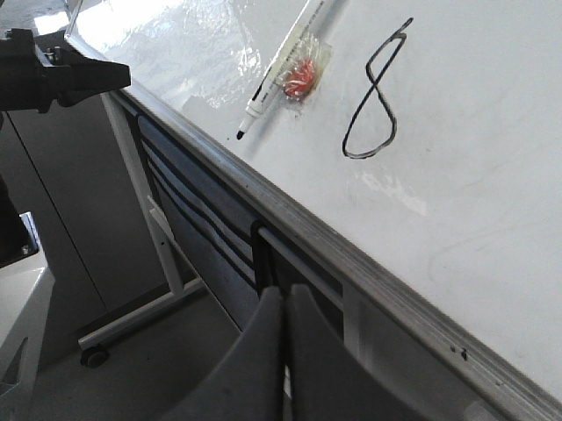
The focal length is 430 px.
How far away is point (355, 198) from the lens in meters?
0.269

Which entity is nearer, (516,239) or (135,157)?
(516,239)

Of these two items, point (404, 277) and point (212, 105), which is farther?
point (212, 105)

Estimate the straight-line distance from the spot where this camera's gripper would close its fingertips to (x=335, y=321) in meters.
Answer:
0.221

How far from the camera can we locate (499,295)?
0.202 metres

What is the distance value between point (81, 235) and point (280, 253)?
34.44 inches

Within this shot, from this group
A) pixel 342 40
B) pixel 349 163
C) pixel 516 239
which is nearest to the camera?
pixel 516 239

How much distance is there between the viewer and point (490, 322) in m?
0.202

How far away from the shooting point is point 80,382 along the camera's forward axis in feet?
4.100

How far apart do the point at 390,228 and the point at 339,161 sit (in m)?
0.061

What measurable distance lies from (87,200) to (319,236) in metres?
0.899

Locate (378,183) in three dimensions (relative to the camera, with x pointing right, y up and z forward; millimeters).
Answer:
(57, 11, 260)

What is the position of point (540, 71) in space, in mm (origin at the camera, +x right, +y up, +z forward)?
(123, 63, 209)

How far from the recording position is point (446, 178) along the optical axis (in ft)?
0.758

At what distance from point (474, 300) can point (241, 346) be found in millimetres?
163

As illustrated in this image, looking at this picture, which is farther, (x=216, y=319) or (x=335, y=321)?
(x=216, y=319)

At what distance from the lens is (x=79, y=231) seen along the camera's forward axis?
106.4cm

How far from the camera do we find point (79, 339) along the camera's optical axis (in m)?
1.241

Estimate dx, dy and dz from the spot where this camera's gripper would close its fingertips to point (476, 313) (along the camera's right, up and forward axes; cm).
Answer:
(9.1, -2.2, 9.0)

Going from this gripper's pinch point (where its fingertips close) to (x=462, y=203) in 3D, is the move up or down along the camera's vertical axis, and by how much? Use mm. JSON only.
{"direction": "up", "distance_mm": 31}

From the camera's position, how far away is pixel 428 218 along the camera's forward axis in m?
0.234

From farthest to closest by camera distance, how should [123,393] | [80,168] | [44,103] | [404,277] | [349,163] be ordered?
1. [123,393]
2. [80,168]
3. [44,103]
4. [349,163]
5. [404,277]

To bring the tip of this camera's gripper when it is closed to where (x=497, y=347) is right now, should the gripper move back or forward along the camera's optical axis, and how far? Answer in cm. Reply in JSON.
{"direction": "forward", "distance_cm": 8.1}

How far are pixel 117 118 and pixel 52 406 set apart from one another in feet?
2.842

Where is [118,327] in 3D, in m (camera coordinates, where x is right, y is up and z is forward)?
(-0.488, -0.373, 1.277)

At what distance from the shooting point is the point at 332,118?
0.296 meters

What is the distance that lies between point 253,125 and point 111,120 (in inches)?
26.38
